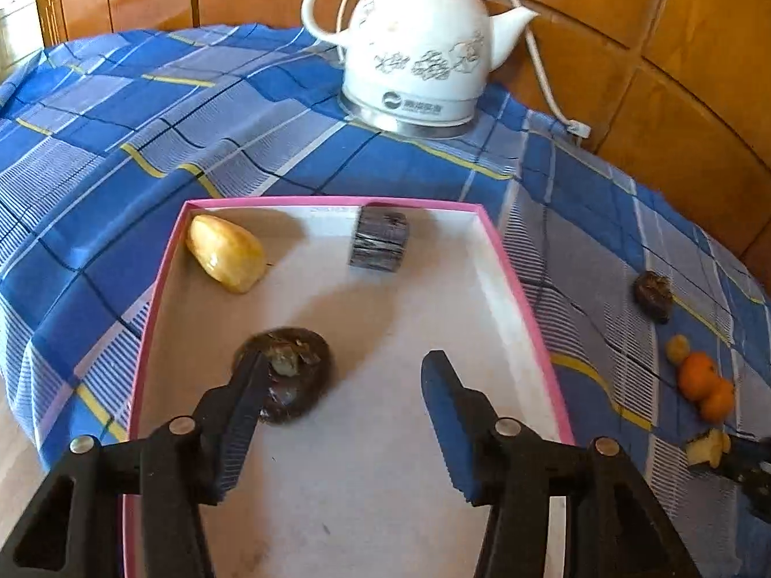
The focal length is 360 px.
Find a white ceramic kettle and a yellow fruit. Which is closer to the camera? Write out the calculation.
White ceramic kettle: pixel (421, 42), depth ≈ 26.0 cm
Yellow fruit: pixel (232, 255), depth ≈ 18.0 cm
Compare the depths: 18.0 < 26.0
Closer to the camera: yellow fruit
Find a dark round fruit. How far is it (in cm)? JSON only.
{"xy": [299, 355], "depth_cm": 14.9}
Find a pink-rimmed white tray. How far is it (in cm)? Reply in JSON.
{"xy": [344, 511], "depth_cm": 12.7}
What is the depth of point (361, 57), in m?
0.297
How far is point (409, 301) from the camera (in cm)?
20.1
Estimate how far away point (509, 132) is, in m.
0.370
